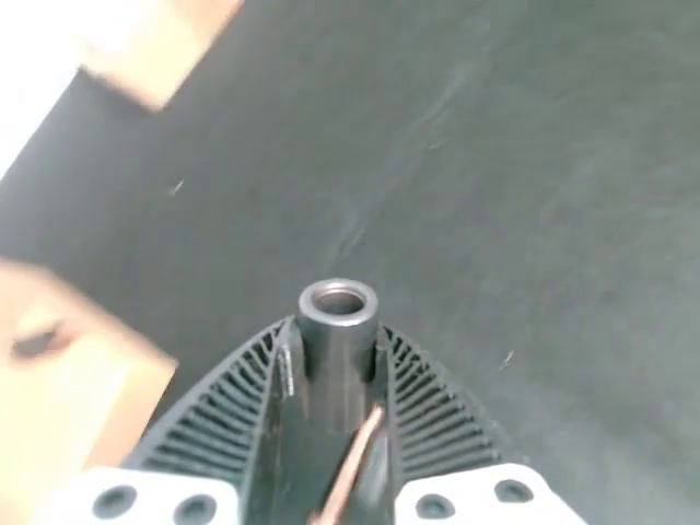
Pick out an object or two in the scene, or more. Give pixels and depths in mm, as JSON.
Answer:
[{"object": "copper shank", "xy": [348, 476], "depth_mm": 265}]

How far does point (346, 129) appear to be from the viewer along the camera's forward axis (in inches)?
12.31

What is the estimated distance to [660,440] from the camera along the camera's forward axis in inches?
8.59

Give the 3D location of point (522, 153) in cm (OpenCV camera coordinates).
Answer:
(9.6, -5.5, 26.8)

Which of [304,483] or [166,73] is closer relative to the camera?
[304,483]

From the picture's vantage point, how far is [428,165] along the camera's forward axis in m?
0.287

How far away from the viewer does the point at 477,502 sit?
7.4 centimetres

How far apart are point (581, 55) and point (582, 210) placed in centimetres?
8.7

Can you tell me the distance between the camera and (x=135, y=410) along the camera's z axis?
1.002 feet

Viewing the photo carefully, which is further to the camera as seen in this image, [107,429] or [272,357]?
[107,429]

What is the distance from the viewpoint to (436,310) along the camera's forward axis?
26.8 cm

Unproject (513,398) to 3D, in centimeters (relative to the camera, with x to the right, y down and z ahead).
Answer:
(8.3, 7.0, 24.5)

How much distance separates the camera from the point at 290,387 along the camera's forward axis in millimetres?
121

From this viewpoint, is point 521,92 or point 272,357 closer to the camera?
point 272,357

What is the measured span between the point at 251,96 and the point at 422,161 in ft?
0.446

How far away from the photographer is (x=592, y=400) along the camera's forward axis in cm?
23.1

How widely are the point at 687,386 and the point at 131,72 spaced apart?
0.365m

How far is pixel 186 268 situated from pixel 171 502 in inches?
10.82
